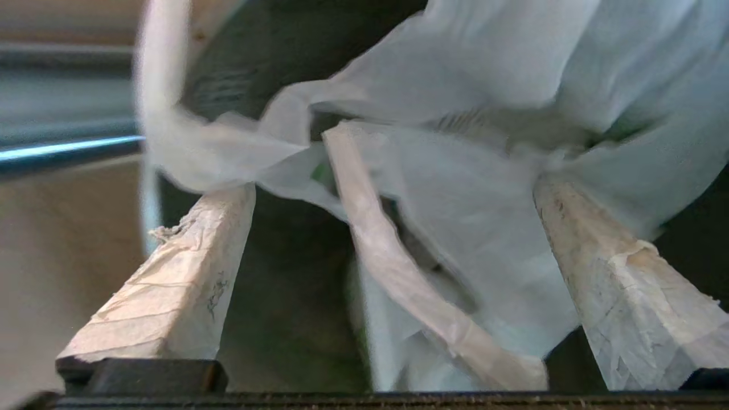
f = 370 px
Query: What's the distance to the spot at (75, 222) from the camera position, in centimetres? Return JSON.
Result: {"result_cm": 67.0}
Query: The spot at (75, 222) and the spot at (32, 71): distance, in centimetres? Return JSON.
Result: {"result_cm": 54.9}
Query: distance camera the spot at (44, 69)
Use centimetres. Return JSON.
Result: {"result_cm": 24.2}
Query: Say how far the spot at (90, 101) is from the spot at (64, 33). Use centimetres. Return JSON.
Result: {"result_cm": 4.8}
